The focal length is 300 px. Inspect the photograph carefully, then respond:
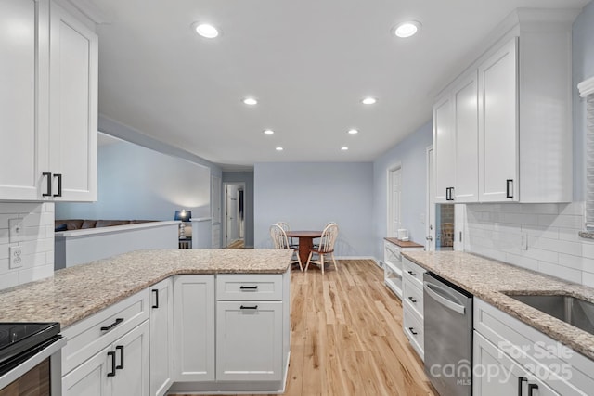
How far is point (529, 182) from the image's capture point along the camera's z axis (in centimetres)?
167

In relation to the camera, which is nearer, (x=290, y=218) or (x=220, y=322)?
(x=220, y=322)

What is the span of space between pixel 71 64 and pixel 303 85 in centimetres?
159

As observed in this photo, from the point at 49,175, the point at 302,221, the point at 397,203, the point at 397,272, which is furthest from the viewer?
the point at 302,221

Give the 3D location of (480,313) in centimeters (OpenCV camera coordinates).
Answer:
(94, 59, 153)

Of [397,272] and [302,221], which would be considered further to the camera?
[302,221]

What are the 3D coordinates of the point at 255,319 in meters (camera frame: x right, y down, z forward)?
(-0.28, 0.81, 2.00)

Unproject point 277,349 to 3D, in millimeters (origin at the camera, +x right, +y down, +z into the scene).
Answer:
(-127, 1011, 2000)

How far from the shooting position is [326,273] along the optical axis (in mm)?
5590

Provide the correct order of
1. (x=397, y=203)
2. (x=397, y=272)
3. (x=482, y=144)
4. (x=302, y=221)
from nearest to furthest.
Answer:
(x=482, y=144) < (x=397, y=272) < (x=397, y=203) < (x=302, y=221)

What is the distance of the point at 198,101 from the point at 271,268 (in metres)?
1.88

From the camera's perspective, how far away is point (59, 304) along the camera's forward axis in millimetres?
1291

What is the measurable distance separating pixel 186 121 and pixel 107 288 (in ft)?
8.51

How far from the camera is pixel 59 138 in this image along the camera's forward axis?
56.4 inches

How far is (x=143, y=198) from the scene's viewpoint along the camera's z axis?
799 cm

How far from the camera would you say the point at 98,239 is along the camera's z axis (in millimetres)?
3566

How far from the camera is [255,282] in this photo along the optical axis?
201cm

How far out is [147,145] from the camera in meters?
4.56

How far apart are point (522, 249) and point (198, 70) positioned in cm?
260

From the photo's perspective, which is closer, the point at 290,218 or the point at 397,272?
the point at 397,272

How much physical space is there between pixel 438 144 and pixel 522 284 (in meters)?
1.40

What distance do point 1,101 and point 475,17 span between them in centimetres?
225

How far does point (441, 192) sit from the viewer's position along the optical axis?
2586mm
